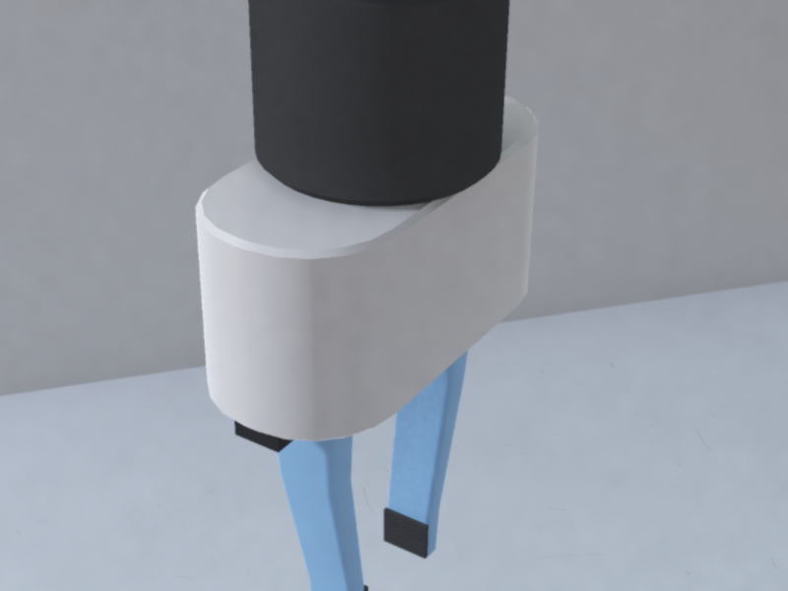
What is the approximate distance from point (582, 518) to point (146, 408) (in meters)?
0.301

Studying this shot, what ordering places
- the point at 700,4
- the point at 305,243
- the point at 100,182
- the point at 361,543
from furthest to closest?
1. the point at 700,4
2. the point at 100,182
3. the point at 361,543
4. the point at 305,243

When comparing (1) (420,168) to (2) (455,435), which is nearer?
(1) (420,168)

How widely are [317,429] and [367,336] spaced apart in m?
0.031

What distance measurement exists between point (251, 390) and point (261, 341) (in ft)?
0.057

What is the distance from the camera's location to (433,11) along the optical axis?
1.140 feet

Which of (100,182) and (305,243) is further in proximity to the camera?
(100,182)

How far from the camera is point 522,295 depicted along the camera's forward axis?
0.447 metres

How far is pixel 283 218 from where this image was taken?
0.368 metres

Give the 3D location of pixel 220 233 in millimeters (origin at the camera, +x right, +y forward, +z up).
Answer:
(-45, 362, 16)

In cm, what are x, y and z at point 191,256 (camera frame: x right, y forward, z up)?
(-13.6, 93.3, 2.6)

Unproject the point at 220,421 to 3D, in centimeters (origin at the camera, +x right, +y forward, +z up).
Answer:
(-11.4, 91.4, -8.3)

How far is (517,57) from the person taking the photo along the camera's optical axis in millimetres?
932

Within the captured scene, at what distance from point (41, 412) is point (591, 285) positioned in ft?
1.331

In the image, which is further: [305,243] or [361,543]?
[361,543]

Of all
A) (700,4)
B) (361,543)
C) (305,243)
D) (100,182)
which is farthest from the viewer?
(700,4)

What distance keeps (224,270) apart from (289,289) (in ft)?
0.065

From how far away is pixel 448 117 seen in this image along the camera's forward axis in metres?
0.364

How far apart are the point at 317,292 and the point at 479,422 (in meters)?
0.566

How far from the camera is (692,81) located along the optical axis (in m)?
0.978

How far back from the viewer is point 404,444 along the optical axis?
18.99 inches

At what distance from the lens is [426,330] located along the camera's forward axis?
0.394 m

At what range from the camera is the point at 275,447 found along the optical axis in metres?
0.388
